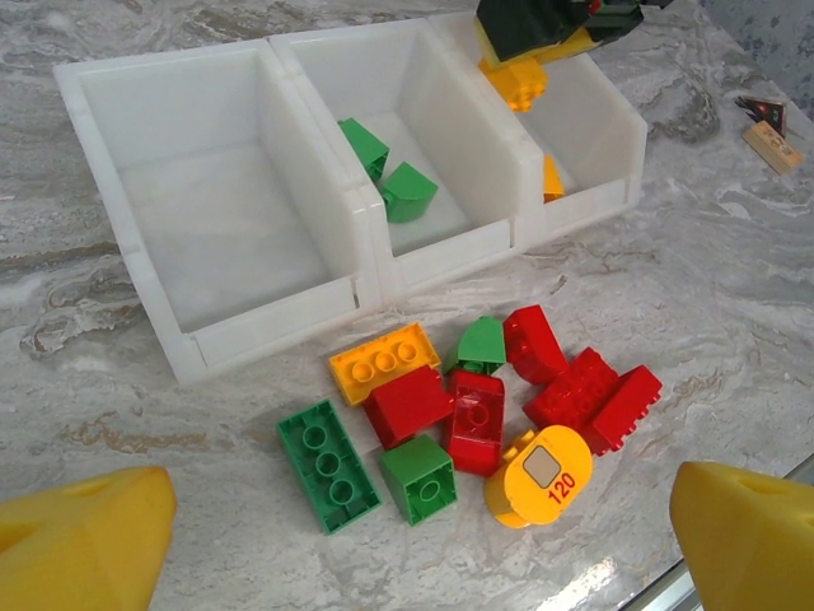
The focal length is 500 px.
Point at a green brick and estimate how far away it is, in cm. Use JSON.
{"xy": [335, 480], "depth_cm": 26.5}
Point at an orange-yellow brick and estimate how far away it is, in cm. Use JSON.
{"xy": [369, 365], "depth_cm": 30.4}
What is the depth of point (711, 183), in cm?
49.0
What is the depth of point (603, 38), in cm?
32.6
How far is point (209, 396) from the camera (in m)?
0.28
